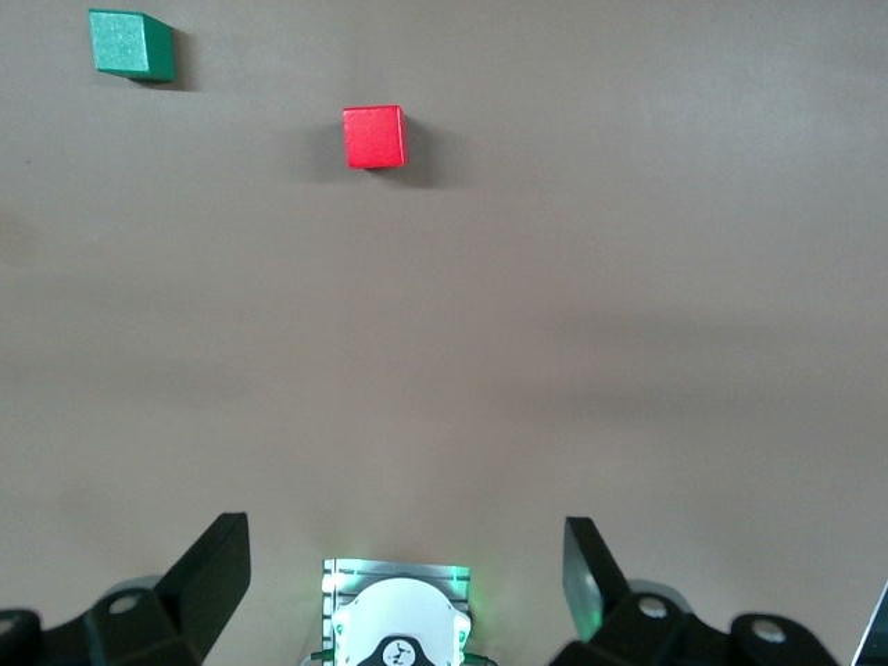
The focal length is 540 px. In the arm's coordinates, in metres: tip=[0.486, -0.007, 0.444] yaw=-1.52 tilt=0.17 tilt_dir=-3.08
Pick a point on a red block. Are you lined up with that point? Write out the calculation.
Red block: pixel (376, 136)
Where the gripper would land: (432, 276)
Offset right in the picture ≈ -0.047 m
Offset up in the picture ≈ 0.142 m
Picture right, in the arm's axes = (cos(yaw), sin(yaw)) = (cos(-1.52), sin(-1.52)) = (0.051, -0.999)
Picture up, in the arm's axes = (-sin(yaw), cos(yaw)) = (0.999, 0.051)
Move = offset right × picture right + offset up × picture up = -0.047 × (0.051, -0.999) + 0.142 × (0.999, 0.051) = (0.139, 0.054) m
New position = tip + move = (0.486, -0.007) + (0.139, 0.054) = (0.625, 0.047) m
Length of the move = √(0.139² + 0.054²) = 0.149 m
Lined up (within 0.02 m)? 0.149 ≥ 0.02, so no
